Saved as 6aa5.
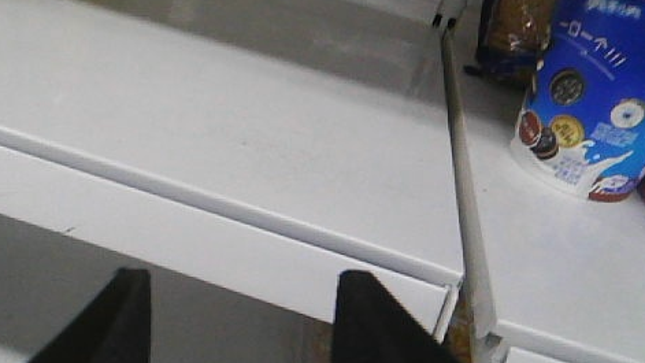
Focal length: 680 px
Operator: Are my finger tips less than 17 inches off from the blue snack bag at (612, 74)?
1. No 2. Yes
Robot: 2.
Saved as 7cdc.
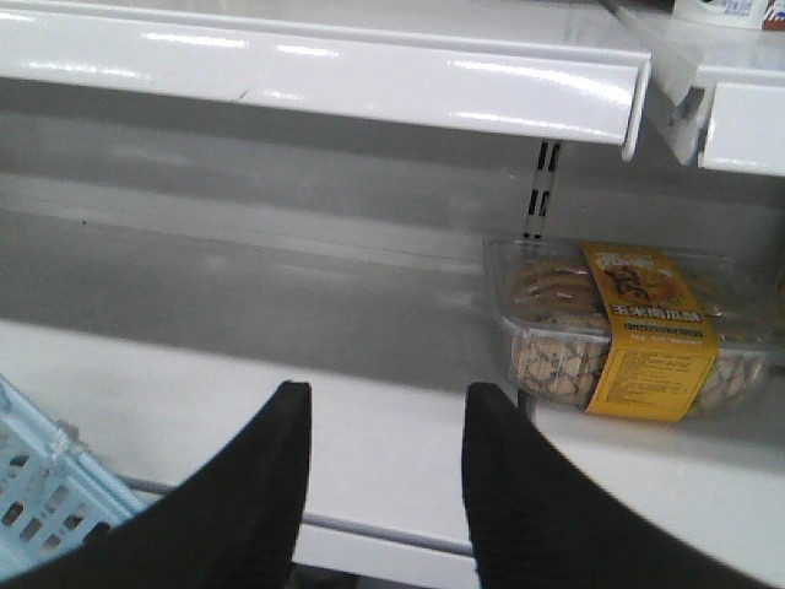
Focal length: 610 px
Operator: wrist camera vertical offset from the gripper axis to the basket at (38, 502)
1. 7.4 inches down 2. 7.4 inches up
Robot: 1.
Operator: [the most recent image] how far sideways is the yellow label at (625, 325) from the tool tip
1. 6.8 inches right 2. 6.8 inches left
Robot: 1.
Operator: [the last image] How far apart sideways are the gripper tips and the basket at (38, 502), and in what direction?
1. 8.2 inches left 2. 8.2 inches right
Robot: 1.
